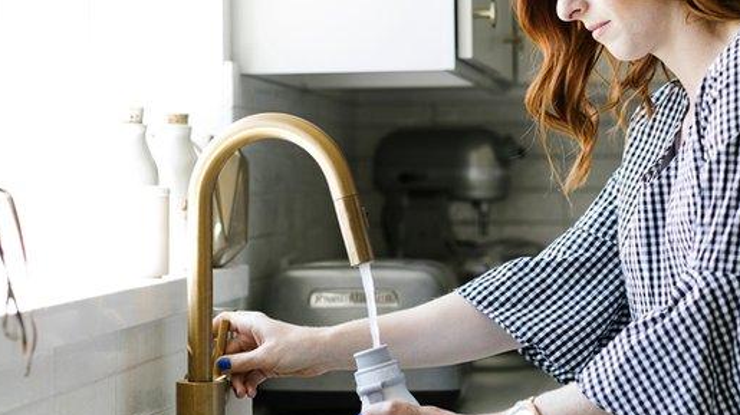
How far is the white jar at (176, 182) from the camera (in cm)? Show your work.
Opposite edges: (164, 116), (184, 270)
Physical span ≈ 18.8 cm
Span in pixels = sqrt((184 - 164)^2 + (270 - 116)^2) = 155 px
Focal length ≈ 1400 px
Depth = focal length * physical span / span in pixels = 1400 * 18.8 / 155 = 169.8 cm
